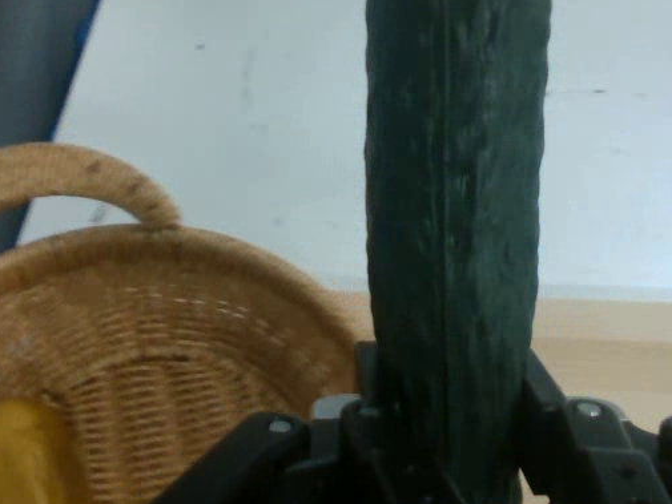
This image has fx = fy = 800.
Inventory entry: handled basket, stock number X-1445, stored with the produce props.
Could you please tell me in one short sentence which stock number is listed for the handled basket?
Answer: The stock number listed for the handled basket is X-1445.
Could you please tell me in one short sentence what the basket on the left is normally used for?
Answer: It is normally used for holding and carrying items.
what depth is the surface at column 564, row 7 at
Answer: 18.1 in
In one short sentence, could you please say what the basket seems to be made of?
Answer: It seems to be made of woven wicker or a similar material.
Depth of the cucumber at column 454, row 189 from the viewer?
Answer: 5.2 in
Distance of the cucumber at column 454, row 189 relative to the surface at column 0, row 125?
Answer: 17.0 in
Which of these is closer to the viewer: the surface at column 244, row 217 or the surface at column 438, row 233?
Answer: the surface at column 438, row 233
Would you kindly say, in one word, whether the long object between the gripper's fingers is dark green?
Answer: Yes
